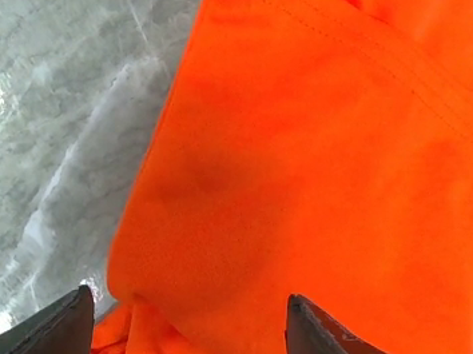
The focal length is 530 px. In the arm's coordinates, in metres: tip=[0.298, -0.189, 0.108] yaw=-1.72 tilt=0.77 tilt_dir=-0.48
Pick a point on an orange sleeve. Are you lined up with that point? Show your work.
Orange sleeve: pixel (325, 164)
Spot straight below the gripper: (154, 269)
Offset right in the image ≈ 0.074 m
Offset up in the image ≈ 0.039 m
Image right, in the arm's axes = (cos(yaw), sin(yaw)) = (cos(-1.72), sin(-1.72)) = (-0.149, -0.989)
Image up, in the arm's axes = (-sin(yaw), cos(yaw)) = (0.989, -0.149)
Move = offset right × image right + offset up × image up = 0.074 × (-0.149, -0.989) + 0.039 × (0.989, -0.149) = (0.028, -0.079) m
Target = tip + move = (0.298, -0.189) + (0.028, -0.079) = (0.326, -0.268) m
Length of the move = √(0.028² + (-0.079)²) = 0.084 m
Lined up (within 0.02 m)? 0.084 ≥ 0.02, so no
